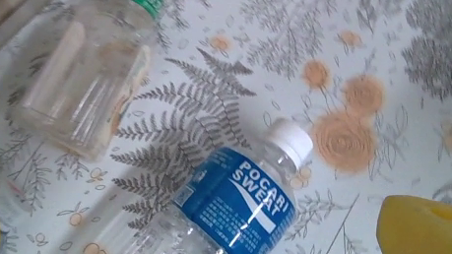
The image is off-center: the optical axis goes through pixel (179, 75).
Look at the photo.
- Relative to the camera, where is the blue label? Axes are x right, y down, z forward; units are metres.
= (0.029, 0.069, 0.207)
